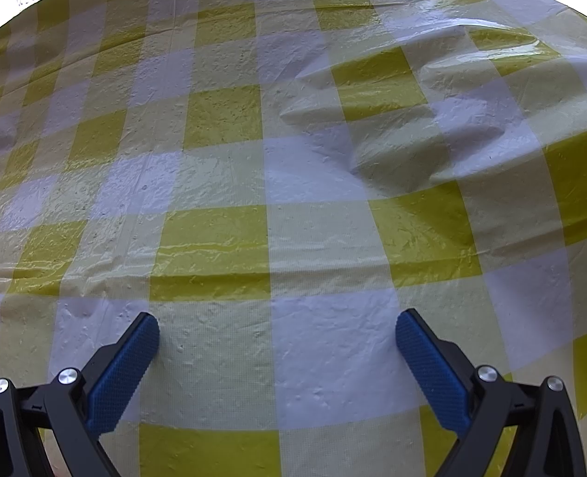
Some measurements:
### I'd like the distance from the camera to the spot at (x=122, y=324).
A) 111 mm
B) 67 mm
A)

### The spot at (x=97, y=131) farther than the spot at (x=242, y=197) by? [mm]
31 mm

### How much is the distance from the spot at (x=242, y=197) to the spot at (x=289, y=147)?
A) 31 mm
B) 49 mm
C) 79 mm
B)

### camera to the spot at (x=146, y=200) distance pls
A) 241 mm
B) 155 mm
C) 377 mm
B)

